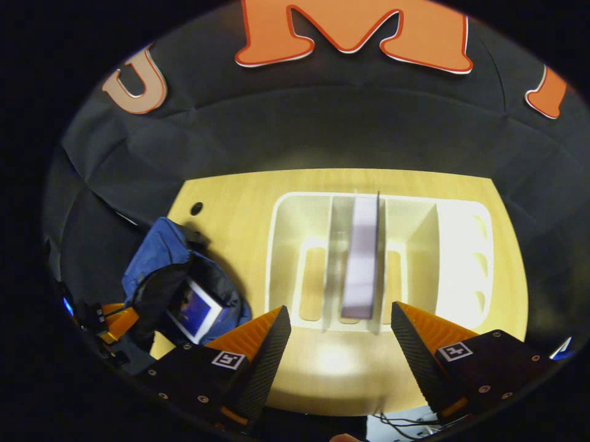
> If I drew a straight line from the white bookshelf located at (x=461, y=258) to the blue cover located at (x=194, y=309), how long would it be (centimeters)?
approx 54.6 cm
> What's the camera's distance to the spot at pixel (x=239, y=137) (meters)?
It's 0.424 m away.
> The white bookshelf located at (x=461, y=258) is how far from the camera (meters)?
0.207 m, roughly.
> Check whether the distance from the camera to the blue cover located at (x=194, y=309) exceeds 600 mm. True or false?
false
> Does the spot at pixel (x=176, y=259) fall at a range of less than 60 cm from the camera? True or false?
true
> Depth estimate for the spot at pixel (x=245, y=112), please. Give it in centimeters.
33.5 cm.
